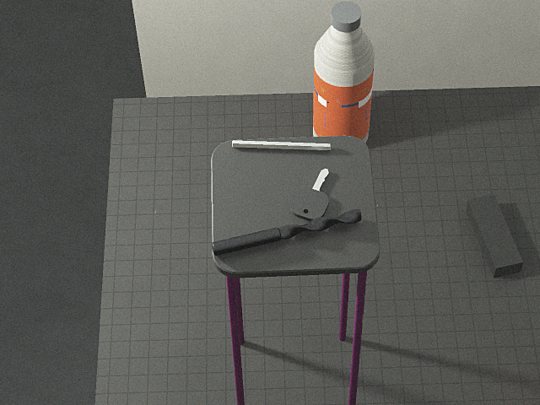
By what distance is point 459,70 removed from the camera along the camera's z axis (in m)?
1.921

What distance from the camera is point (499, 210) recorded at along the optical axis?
1328 mm

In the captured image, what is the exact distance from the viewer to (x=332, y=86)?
51.42 inches

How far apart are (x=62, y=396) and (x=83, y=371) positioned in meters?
0.055

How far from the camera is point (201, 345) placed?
4.145 ft

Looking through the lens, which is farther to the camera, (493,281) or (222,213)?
(493,281)

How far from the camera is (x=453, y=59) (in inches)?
74.79

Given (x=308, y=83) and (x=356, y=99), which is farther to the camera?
(x=308, y=83)

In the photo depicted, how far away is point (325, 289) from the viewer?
1.298 m

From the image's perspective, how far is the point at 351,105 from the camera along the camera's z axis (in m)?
1.329

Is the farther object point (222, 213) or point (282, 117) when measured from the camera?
point (282, 117)

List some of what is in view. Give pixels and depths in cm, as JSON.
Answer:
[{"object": "key", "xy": [311, 200], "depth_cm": 97.6}, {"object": "block", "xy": [494, 236], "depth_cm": 130.9}]

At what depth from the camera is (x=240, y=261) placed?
0.948 metres

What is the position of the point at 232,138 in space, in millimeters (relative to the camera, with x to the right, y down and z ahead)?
(-42, -71, 1412)

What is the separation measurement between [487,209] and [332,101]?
19.8 cm

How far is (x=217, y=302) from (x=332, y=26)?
0.303m

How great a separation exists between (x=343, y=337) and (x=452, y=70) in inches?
30.31

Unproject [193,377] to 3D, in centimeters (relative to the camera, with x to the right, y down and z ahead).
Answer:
(-7.5, 17.2, 124.3)
